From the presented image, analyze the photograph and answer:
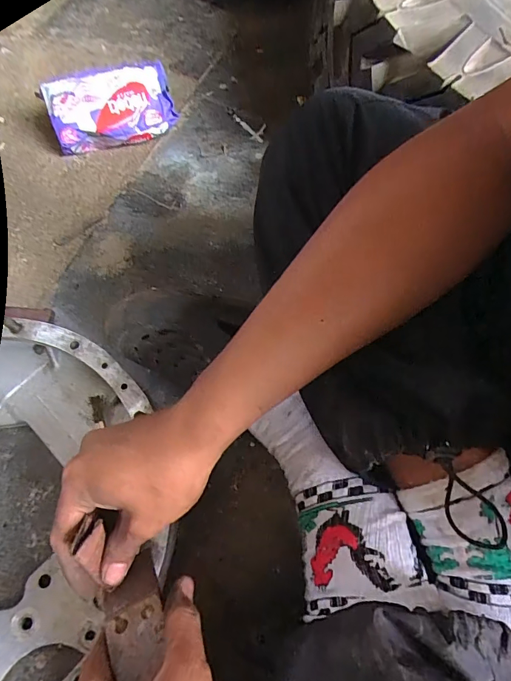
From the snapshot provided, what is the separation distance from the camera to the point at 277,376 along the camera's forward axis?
261 millimetres

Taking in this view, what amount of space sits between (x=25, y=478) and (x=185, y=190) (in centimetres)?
38.6

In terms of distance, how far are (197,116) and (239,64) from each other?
0.447ft

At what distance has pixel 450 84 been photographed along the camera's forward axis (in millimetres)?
366

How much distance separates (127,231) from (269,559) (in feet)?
1.348

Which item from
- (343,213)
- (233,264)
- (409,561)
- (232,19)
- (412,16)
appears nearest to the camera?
(343,213)

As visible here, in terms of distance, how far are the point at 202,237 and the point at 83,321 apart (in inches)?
6.95

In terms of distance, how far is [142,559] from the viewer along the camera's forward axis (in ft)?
0.986

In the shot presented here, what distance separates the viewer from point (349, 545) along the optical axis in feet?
0.994

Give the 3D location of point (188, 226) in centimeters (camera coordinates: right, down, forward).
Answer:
(-8.6, -14.5, 53.9)

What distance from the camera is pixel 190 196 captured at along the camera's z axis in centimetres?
55.0

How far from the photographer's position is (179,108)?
59.9 centimetres

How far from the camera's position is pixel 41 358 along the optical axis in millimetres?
448

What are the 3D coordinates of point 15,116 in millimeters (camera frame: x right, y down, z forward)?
(-333, -311, 585)

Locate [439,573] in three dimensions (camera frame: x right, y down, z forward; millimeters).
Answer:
(137, 173, 314)

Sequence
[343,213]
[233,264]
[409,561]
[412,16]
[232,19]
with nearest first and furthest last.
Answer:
[343,213]
[409,561]
[412,16]
[233,264]
[232,19]

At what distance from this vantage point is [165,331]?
0.363 m

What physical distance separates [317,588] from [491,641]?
110mm

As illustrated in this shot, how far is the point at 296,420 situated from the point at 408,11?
38.4 centimetres

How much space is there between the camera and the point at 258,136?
59.0 cm

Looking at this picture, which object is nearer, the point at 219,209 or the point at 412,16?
the point at 412,16

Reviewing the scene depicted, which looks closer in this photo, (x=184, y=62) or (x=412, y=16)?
(x=412, y=16)

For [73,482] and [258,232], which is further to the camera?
[258,232]
